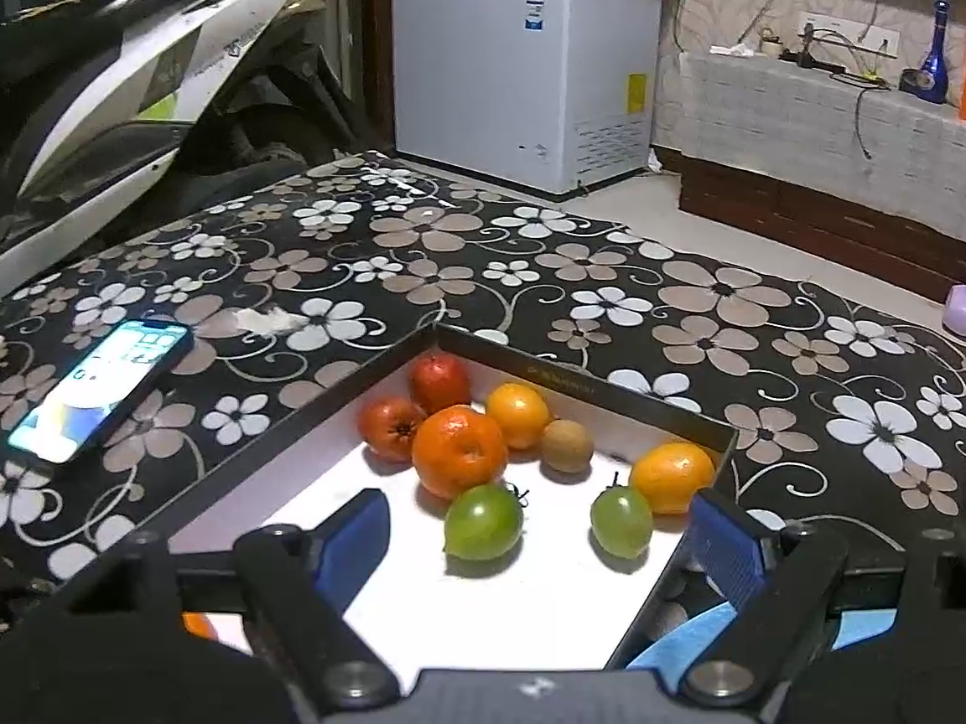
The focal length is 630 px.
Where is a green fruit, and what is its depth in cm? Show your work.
Location: (485, 522)
Opposite edges: (444, 522), (522, 522)
Span in the image = 522 − 444 = 78 px
True span ≈ 3.2 cm
Depth = focal length × true span / span in the image = 630 × 3.2 / 78 = 25.8 cm
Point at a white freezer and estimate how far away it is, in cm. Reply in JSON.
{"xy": [527, 38], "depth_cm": 171.1}
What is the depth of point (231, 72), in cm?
100.6
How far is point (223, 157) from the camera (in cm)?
111.6
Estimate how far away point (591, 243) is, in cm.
54.2
